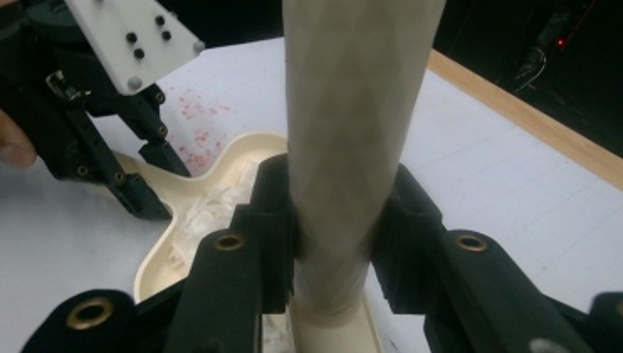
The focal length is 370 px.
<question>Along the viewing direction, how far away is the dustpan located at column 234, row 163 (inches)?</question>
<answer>Maybe 11.4 inches.</answer>
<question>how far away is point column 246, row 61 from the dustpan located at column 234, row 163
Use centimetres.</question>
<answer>Somewhere around 19.1 centimetres.</answer>
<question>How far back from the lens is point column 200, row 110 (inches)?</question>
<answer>13.6 inches, roughly.</answer>
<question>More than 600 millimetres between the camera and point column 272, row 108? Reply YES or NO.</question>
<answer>NO</answer>
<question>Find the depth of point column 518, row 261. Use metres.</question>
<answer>0.268 metres or so.</answer>
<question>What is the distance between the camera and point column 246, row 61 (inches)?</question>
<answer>Its depth is about 16.9 inches.</answer>
